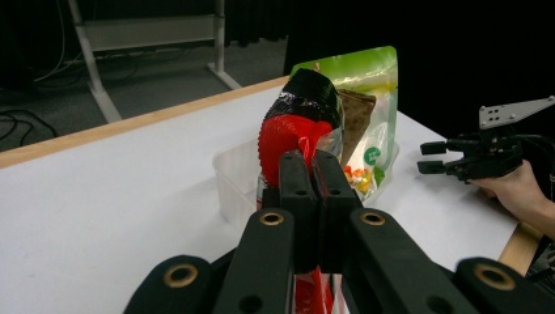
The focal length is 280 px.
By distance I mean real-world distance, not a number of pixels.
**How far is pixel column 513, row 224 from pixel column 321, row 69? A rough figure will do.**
392 mm.

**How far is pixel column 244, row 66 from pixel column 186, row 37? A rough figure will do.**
521 mm.

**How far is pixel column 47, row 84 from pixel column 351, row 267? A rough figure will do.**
2037 mm.

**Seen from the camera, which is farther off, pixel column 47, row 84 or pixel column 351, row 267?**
Pixel column 47, row 84.

